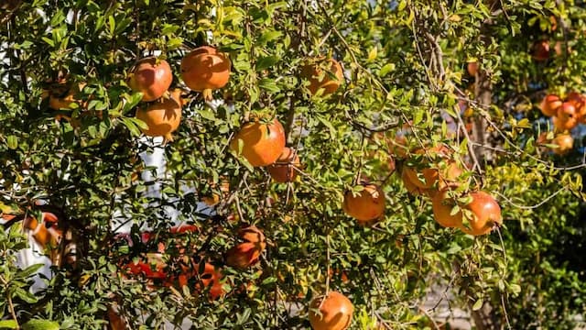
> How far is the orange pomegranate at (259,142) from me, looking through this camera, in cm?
About 174.9 cm.
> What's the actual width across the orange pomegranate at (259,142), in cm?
Just about 8.7 cm.
